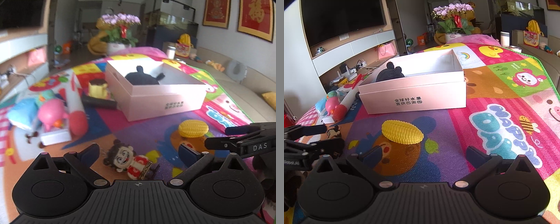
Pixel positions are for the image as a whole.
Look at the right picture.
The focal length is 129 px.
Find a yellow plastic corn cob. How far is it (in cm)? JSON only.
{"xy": [402, 132], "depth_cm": 16.7}
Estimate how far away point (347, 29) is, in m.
1.188
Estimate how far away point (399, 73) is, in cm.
24.4
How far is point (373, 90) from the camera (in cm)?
22.1
